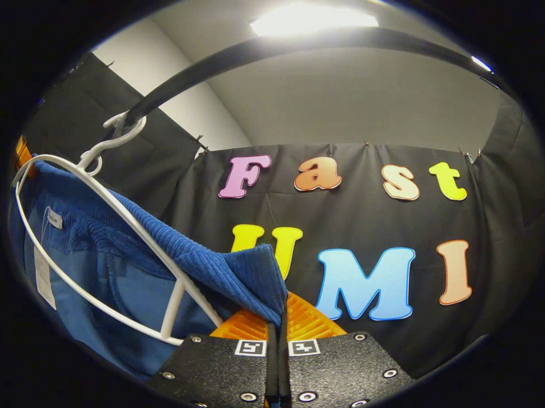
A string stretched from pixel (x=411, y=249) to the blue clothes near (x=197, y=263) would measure 70 centimeters.
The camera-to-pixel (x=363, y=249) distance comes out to 59 centimeters.
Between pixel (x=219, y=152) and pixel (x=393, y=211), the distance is 113 centimeters.
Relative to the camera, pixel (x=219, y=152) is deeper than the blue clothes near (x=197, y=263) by 110 centimeters.
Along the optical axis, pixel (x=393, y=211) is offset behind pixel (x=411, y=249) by 12 centimeters.
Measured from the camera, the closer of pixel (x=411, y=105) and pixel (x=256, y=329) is pixel (x=256, y=329).
